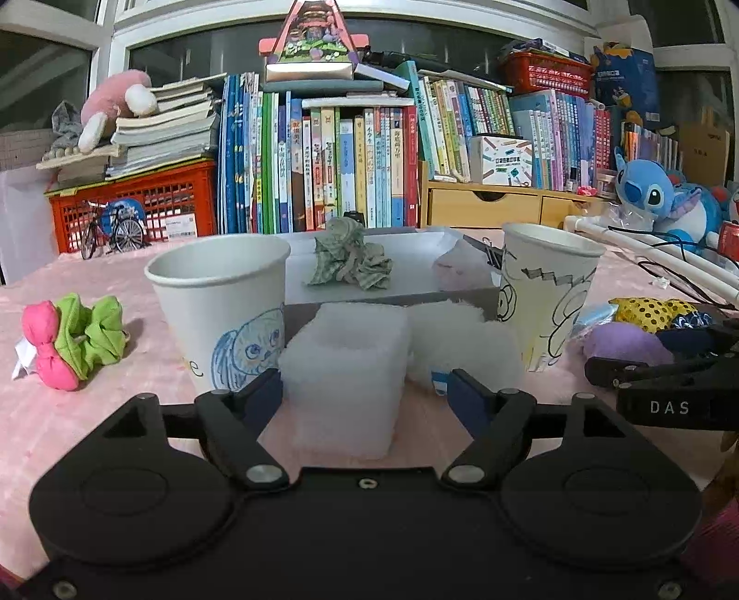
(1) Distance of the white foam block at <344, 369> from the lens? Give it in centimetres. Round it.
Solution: I'd estimate 13 cm.
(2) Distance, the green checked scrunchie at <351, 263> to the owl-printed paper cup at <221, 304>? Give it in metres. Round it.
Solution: About 0.19 m apart.
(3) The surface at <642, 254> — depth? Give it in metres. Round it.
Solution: That's 0.42 m.
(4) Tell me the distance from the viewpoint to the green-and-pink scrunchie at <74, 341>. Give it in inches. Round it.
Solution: Close to 7 in.
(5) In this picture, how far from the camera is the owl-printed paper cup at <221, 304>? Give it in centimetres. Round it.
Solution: The owl-printed paper cup at <221, 304> sits about 14 cm away.
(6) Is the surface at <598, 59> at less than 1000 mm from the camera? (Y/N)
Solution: Y
